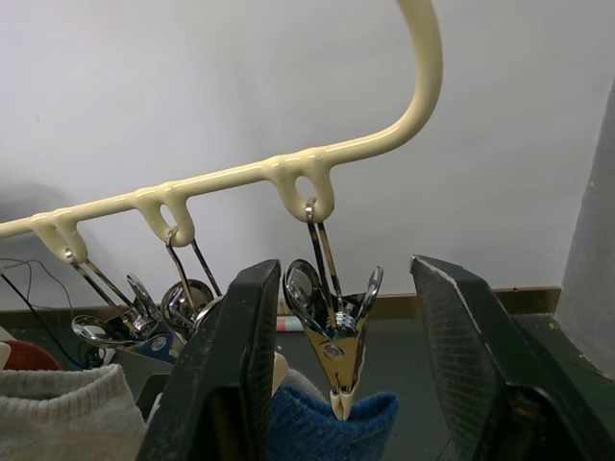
Prompt: Depth of the point at 181,369 from the viewer (cm)? Round it. Format: JSON
Response: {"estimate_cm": 6}

Prompt: How much farther into the scene does the point at 570,276 lie than the point at 247,319 (cm)? Round it. Format: JSON
Response: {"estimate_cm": 83}

Prompt: For the log: distance between the point at 247,319 and the point at 150,197 (cm)? Round it. Format: JSON
Response: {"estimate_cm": 11}

Prompt: Camera-to-point at 150,197 range (cm)? Round it. Format: JSON
Response: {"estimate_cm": 16}

Prompt: Taking depth into account, what's the distance between the point at 326,185 and the point at 171,187 (cm)? Round it. Format: JSON
Response: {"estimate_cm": 6}

Prompt: I'd like the distance from the camera to the point at 171,187. [cm] Round it. Format: JSON
Response: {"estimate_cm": 15}

